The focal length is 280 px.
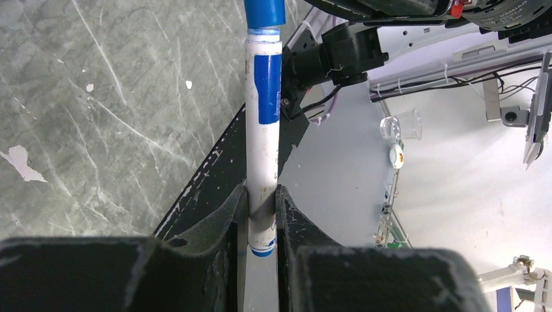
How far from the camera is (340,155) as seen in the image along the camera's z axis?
599 millimetres

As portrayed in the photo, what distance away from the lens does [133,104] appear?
28.1cm

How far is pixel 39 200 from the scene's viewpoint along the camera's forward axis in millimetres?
218

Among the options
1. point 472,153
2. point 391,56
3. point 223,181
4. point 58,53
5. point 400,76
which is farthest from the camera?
point 472,153

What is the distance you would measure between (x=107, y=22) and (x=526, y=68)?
765 mm

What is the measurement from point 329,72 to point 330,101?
0.143m

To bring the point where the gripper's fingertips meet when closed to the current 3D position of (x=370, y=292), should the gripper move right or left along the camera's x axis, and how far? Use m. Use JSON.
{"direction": "right", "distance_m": 0.016}

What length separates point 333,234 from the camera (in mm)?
548

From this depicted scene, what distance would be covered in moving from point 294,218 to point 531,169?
138.7 centimetres

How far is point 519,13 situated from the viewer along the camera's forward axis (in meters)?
0.174

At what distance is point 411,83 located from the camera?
0.717 m

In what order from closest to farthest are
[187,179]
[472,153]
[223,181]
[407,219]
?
[187,179] < [223,181] < [472,153] < [407,219]

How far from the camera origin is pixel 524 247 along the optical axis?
4.840 ft

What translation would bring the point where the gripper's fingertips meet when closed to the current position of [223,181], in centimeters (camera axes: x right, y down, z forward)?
(-5.9, 1.3, 20.8)

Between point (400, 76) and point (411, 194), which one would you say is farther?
point (411, 194)

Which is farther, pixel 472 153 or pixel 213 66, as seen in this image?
pixel 472 153

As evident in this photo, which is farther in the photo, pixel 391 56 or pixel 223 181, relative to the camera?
pixel 391 56

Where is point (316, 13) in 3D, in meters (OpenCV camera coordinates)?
(0.085, -0.301, 0.583)

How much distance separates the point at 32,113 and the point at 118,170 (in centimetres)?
7.8

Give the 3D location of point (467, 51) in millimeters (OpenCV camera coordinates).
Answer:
(430, -239, 623)

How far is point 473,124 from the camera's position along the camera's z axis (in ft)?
3.183

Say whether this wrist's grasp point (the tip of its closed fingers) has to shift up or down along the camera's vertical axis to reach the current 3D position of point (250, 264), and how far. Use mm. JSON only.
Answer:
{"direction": "down", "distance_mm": 125}

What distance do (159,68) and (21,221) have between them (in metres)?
0.187

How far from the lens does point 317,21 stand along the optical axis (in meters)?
0.584

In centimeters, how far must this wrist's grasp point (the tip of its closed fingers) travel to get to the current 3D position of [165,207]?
18.7

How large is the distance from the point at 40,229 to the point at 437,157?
4.242ft

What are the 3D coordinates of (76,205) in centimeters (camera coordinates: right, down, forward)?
(-16.9, 4.1, 23.6)
